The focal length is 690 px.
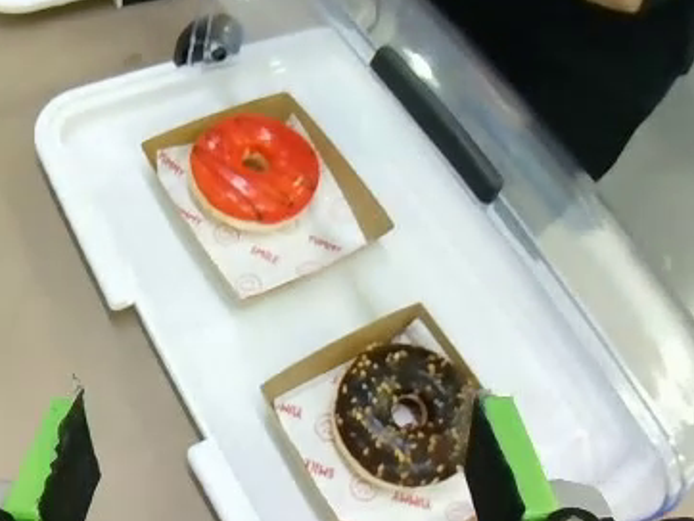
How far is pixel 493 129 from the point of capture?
336 mm

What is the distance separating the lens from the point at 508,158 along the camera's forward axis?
332 millimetres

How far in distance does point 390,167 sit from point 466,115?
23.1cm

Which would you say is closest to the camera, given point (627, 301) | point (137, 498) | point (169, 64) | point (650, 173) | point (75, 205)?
point (627, 301)

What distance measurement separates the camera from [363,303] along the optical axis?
48.9 centimetres

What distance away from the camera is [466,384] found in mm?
441

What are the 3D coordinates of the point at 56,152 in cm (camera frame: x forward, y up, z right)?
(45.4, 7.6, -20.4)

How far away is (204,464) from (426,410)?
0.461 feet

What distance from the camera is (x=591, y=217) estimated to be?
346 millimetres

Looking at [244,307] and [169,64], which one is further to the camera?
[169,64]

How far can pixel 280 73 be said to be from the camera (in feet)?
1.896

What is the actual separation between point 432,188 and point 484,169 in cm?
25.2

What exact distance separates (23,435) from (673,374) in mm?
365

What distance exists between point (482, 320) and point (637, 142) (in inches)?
76.44

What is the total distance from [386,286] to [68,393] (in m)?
0.233

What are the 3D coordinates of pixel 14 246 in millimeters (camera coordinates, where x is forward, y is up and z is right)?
(439, 8, -228)

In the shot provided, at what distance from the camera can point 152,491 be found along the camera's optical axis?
0.389 metres

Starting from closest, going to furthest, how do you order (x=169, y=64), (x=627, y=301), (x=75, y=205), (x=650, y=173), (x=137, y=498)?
(x=627, y=301), (x=137, y=498), (x=75, y=205), (x=169, y=64), (x=650, y=173)

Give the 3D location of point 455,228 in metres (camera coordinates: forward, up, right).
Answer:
(0.544, 0.024, 0.086)

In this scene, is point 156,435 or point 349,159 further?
point 349,159

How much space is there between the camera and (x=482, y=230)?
545 mm

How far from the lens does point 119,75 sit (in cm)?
53.7

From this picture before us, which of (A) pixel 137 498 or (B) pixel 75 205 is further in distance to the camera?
(B) pixel 75 205
